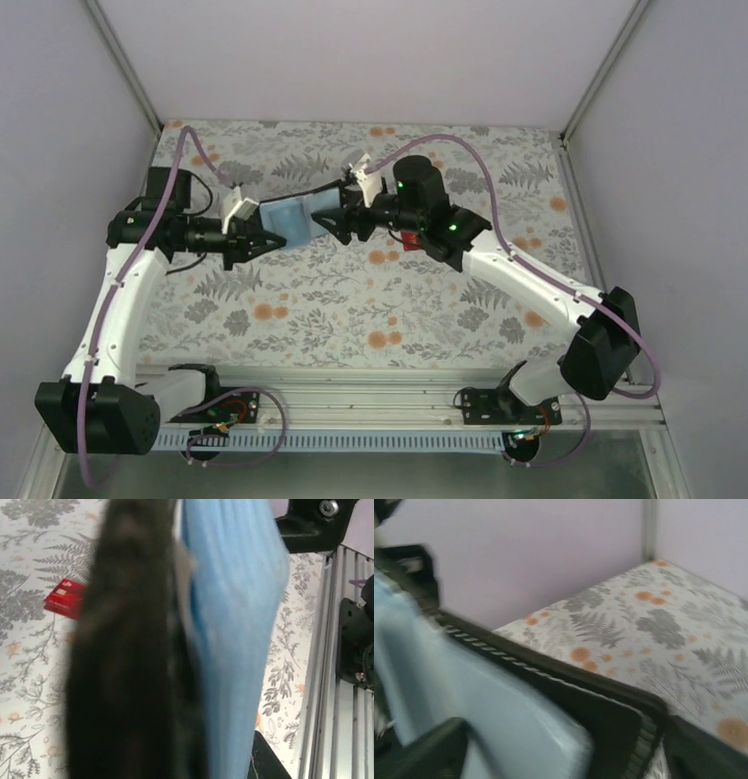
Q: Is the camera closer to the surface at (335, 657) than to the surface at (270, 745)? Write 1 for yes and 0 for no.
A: 0
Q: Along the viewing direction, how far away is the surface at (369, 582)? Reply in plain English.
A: About 51 cm.
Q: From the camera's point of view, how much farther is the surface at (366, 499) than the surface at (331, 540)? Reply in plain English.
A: My estimate is 57 cm.
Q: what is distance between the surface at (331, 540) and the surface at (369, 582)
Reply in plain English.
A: Somewhere around 42 cm.
